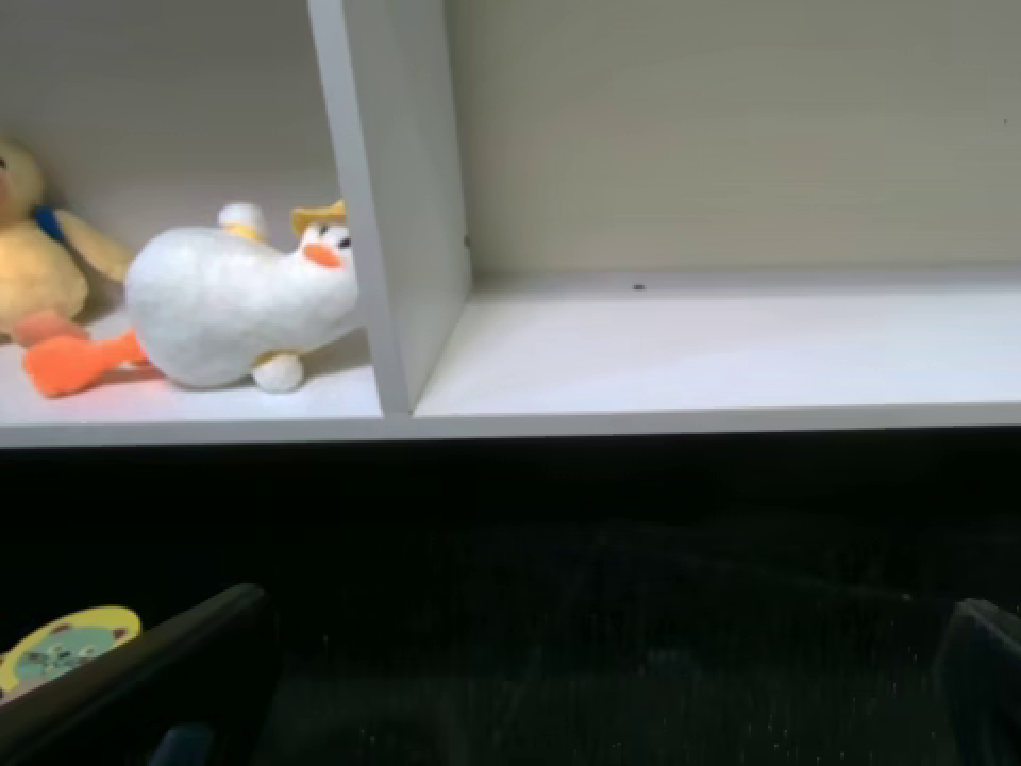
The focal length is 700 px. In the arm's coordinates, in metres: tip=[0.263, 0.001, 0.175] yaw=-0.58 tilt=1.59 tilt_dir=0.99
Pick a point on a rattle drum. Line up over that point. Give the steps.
Rattle drum: pixel (39, 652)
Where the gripper would land: below the picture
Offset right in the picture ≈ -0.260 m
Offset up in the picture ≈ 0.138 m
Picture right, in the arm's axes = (cos(yaw), sin(yaw)) = (cos(-0.58), sin(-0.58)) = (0.836, -0.548)
Picture up, in the arm's axes = (-sin(yaw), cos(yaw)) = (0.548, 0.836)
Move = offset right × picture right + offset up × picture up = -0.260 × (0.836, -0.548) + 0.138 × (0.548, 0.836) = (-0.142, 0.258) m
Goal = tip + move = (0.263, 0.001) + (-0.142, 0.258) = (0.121, 0.259) m
Distance to move = √((-0.142)² + 0.258²) = 0.294 m
Lined up before moving (within 0.02 m)? 0.294 ≥ 0.02, so no
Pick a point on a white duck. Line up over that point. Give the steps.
White duck: pixel (252, 298)
Where the gripper would land: below the picture
Offset right in the picture ≈ -0.170 m
Offset up in the picture ≈ 0.227 m
Picture right, in the arm's axes = (cos(yaw), sin(yaw)) = (cos(-0.58), sin(-0.58)) = (0.836, -0.548)
Picture up, in the arm's axes = (-sin(yaw), cos(yaw)) = (0.548, 0.836)
Move = offset right × picture right + offset up × picture up = -0.170 × (0.836, -0.548) + 0.227 × (0.548, 0.836) = (-0.018, 0.283) m
Goal = tip + move = (0.263, 0.001) + (-0.018, 0.283) = (0.245, 0.284) m
Distance to move = √((-0.018)² + 0.283²) = 0.284 m
Lined up before moving (within 0.02 m)? 0.284 ≥ 0.02, so no
